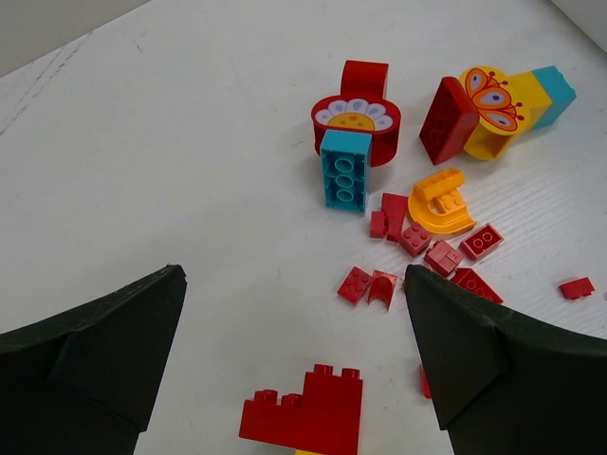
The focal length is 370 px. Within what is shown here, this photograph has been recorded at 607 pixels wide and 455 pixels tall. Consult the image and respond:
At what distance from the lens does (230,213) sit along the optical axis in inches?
12.34

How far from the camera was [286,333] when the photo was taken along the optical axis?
272mm

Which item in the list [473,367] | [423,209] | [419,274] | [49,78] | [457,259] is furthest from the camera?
[49,78]

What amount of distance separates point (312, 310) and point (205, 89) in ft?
0.80

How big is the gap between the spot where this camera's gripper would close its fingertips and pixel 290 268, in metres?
0.14

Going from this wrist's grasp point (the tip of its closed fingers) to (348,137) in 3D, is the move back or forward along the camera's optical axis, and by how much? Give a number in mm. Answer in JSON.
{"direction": "forward", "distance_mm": 95}

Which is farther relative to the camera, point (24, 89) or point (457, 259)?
point (24, 89)

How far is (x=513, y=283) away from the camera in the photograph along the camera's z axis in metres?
0.25

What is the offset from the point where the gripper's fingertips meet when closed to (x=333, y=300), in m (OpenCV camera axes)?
(0.026, 0.034, 0.124)

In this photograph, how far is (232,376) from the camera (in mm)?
268

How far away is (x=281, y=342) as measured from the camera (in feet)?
0.89

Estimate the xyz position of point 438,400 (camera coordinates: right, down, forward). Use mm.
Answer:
(41, 52, 114)

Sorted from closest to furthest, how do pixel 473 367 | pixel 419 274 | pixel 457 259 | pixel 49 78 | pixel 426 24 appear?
1. pixel 473 367
2. pixel 419 274
3. pixel 457 259
4. pixel 426 24
5. pixel 49 78

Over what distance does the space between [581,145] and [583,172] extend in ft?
0.08

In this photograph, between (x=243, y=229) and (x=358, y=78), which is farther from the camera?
(x=243, y=229)

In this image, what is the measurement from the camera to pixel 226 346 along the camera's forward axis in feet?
0.91

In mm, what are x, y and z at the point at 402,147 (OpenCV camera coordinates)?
(79, -70, 304)

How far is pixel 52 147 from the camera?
1.242 ft

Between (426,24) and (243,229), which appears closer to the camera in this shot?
(243,229)

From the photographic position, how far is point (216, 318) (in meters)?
0.28

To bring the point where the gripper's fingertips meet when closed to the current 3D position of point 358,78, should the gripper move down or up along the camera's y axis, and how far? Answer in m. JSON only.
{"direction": "up", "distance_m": 0.127}

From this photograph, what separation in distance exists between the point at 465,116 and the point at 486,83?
1.86 inches

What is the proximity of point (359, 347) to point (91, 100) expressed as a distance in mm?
370

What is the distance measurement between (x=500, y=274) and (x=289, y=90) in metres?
0.24

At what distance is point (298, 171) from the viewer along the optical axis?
315mm

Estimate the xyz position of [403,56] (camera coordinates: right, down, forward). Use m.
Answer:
(0.088, -0.160, 0.335)

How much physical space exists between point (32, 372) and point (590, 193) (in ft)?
1.07
